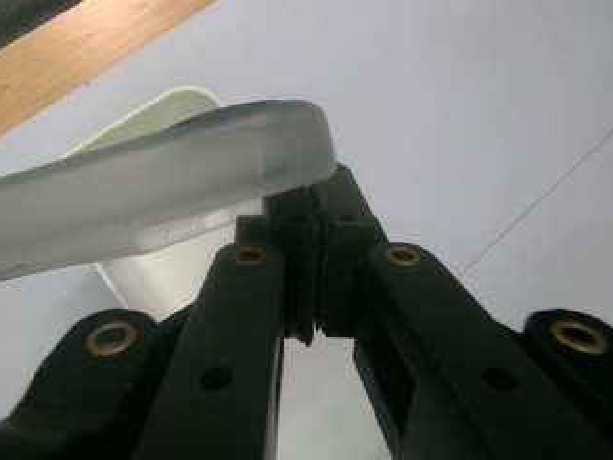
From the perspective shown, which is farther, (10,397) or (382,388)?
(10,397)

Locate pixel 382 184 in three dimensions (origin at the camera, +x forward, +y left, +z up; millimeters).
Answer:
(307, -54, 33)

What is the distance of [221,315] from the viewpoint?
0.066 meters

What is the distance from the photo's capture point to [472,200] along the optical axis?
0.308 meters

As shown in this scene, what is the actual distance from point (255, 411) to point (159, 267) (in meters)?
0.243

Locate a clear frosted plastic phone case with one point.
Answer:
(98, 225)

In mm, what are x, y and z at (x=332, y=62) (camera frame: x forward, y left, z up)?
(338, -20, 135)

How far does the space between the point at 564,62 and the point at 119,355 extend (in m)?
0.406

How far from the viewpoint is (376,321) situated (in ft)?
0.266

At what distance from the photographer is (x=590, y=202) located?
314 millimetres

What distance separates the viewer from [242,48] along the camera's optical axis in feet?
1.103

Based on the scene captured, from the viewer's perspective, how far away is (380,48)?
345mm

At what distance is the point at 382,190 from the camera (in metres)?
0.306

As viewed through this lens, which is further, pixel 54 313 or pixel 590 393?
pixel 54 313

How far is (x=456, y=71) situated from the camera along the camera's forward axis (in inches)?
13.47

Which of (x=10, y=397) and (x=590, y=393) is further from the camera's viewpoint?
(x=10, y=397)

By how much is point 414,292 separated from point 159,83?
309 millimetres

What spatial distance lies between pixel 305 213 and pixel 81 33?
368 millimetres
